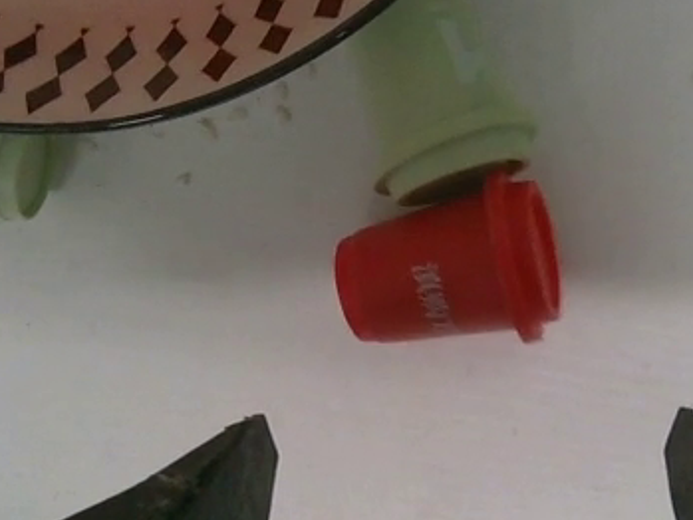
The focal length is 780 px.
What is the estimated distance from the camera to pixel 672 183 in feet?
0.541

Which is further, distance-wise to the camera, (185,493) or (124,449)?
(124,449)

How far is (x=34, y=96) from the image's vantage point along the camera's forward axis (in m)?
0.162

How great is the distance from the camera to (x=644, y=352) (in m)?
0.168

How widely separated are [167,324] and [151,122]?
0.172 feet

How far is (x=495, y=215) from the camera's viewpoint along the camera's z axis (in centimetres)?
14.3

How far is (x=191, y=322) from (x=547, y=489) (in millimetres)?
92

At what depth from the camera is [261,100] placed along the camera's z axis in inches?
7.00

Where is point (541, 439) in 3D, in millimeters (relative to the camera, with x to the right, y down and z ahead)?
(45, 41, 174)

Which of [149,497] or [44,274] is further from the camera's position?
[44,274]

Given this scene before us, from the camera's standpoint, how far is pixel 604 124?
0.546 ft

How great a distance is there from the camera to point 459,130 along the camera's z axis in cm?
14.4

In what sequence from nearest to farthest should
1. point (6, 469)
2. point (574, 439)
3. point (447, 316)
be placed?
point (447, 316) → point (574, 439) → point (6, 469)

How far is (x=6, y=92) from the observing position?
0.534 feet

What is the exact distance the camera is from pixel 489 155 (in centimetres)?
14.7

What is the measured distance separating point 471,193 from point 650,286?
4.8 centimetres

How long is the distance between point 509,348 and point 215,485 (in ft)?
0.291

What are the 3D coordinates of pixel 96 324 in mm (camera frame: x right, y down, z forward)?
(-58, 15, 189)

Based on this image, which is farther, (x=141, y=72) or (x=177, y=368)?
(x=177, y=368)

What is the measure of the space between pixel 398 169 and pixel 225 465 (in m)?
0.070

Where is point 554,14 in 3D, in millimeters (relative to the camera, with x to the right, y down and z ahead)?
(45, -52, 167)

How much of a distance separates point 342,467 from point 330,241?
0.053 metres

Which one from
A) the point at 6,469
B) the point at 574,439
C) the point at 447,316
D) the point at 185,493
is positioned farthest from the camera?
the point at 6,469
